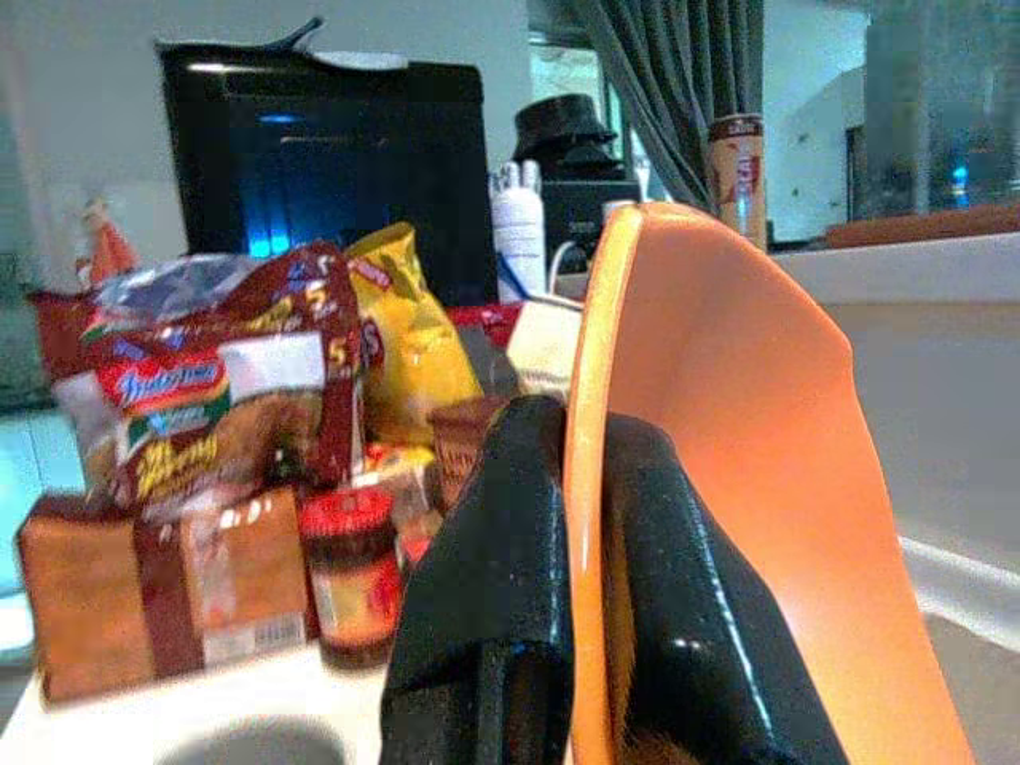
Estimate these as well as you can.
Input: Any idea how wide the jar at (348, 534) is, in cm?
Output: 5.6 centimeters
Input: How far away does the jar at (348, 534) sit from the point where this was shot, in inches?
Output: 16.4 inches
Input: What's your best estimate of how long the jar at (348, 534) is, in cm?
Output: 11.6 centimeters
